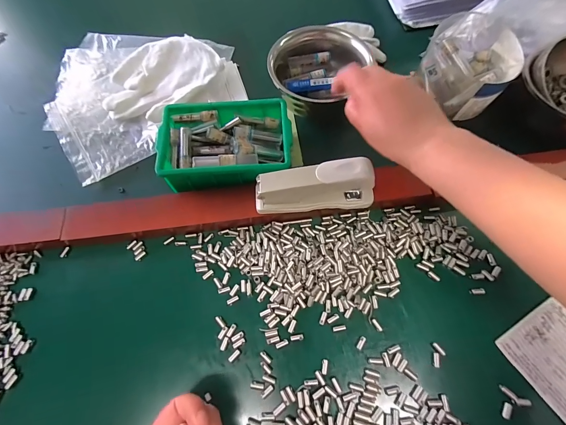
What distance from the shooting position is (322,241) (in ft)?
1.058

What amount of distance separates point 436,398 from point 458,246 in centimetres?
15.0

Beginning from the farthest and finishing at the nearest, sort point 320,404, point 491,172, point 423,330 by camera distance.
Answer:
1. point 423,330
2. point 320,404
3. point 491,172

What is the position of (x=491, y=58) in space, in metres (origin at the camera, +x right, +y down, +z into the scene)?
(0.255, -0.188, 0.363)

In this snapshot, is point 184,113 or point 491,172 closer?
point 491,172

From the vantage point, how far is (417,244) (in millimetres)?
323

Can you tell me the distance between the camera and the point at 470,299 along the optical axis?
0.990 feet

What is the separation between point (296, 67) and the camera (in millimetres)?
395

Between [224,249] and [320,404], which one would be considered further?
[224,249]

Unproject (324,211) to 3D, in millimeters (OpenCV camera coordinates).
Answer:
(48, -1, 344)

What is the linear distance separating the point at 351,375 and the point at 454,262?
159mm

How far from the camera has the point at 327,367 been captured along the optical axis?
0.278m

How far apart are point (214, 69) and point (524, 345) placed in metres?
0.474

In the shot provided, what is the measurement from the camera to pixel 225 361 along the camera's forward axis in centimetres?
28.4

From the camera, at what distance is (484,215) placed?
0.230m

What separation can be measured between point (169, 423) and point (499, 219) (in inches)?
11.47

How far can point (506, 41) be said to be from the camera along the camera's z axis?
0.345 m

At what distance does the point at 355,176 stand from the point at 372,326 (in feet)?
0.490

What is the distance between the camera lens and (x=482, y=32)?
1.301 ft

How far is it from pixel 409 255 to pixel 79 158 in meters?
0.410

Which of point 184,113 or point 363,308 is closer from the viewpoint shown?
point 363,308

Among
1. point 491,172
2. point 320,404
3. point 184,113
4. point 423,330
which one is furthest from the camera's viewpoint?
point 184,113

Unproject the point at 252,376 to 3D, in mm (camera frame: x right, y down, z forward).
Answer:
(-28, 154, 279)
